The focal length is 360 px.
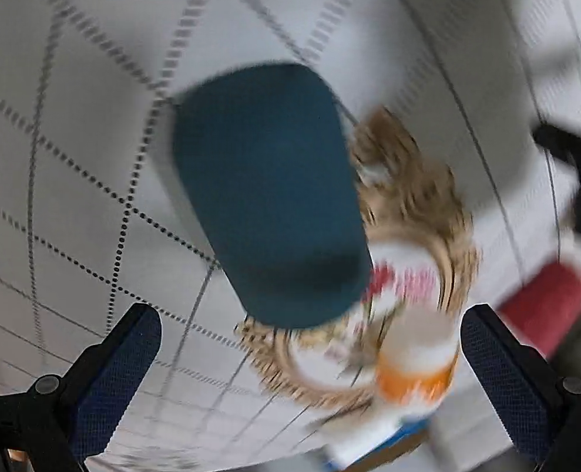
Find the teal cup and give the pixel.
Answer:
(269, 193)

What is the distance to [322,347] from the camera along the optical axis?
12.84 inches

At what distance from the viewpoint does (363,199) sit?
0.23 metres

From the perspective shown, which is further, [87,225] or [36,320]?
[36,320]

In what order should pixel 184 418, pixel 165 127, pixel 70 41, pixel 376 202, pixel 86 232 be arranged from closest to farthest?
pixel 70 41
pixel 165 127
pixel 86 232
pixel 376 202
pixel 184 418

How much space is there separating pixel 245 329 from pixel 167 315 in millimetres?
64

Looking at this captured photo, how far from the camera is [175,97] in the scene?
0.16m

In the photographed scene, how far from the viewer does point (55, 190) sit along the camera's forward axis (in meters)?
0.17

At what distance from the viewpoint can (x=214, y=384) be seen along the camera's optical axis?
0.33 metres

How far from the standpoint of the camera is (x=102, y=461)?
17.85 inches

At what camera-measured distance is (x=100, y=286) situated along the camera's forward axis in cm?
22.5

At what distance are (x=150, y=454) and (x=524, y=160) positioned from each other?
0.59 m

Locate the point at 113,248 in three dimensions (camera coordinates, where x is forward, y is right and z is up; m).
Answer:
(0.208, -0.112, -0.010)

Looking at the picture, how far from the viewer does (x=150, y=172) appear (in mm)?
182

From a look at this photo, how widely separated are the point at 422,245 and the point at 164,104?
8.20 inches

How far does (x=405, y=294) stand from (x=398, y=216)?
9.2 centimetres

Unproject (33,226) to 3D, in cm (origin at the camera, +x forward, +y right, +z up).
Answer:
(18.3, -16.1, 0.2)

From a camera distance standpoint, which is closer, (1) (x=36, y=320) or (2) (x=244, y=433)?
(1) (x=36, y=320)
